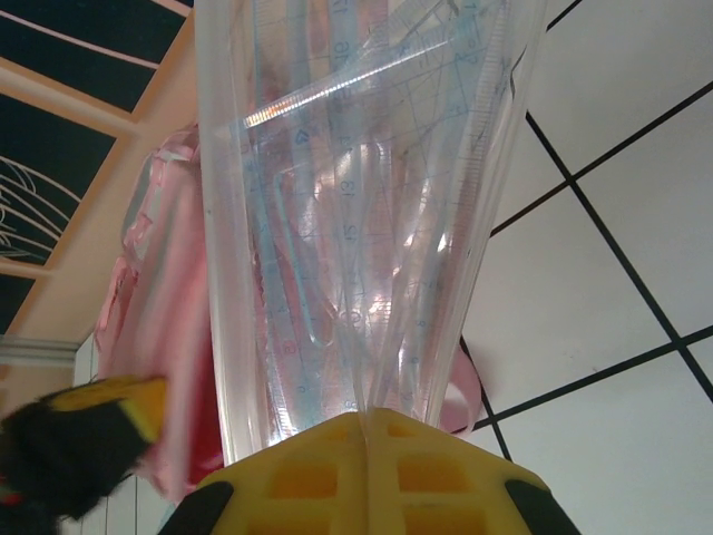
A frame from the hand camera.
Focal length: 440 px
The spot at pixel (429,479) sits 7 centimetres from the camera.
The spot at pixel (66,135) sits 52 centimetres from the camera.
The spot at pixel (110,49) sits 45 centimetres from the camera.
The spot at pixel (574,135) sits 25 centimetres from the camera.
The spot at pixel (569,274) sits 24 centimetres from the camera.
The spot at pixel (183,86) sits 49 centimetres from the camera.
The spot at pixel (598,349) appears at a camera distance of 22 centimetres.
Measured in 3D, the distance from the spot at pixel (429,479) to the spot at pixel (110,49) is 53 centimetres.
